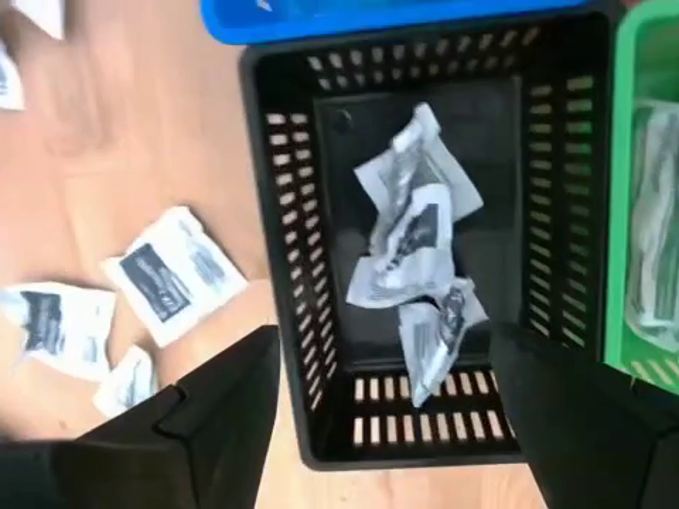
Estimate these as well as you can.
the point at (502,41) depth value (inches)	5.8
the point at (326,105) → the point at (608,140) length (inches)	4.1
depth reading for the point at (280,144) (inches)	6.3
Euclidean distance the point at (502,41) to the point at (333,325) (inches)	5.1
